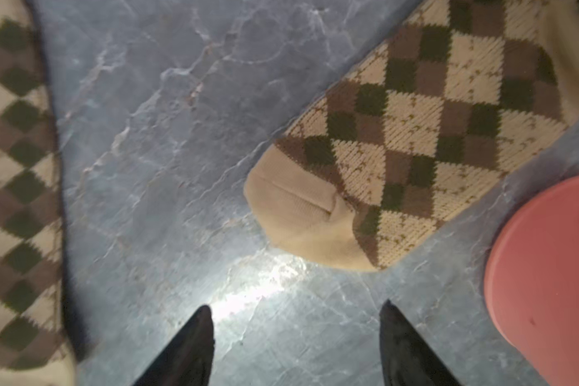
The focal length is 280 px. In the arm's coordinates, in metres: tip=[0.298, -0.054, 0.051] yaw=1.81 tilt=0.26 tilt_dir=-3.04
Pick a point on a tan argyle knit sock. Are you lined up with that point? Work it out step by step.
Tan argyle knit sock: pixel (460, 97)
Going straight down, the gripper lands at: (293, 258)
Offset right in the image ~ 0.069 m
Offset up in the image ~ 0.071 m
Image right, in the arm's axes = (cos(yaw), sin(yaw)) = (cos(1.81), sin(1.81)) = (-0.237, 0.972)
Image up, in the arm's axes = (-sin(yaw), cos(yaw)) = (-0.972, -0.237)
Move = offset right * image right + offset up * image up = 0.069 * (-0.237, 0.972) + 0.071 * (-0.972, -0.237) = (-0.085, 0.050) m
New position = tip + move = (0.298, -0.054) + (-0.085, 0.050) = (0.213, -0.004) m
Distance to move = sqrt((-0.085)**2 + 0.050**2) = 0.099 m
Lined up (within 0.02 m)? 0.099 >= 0.02, so no
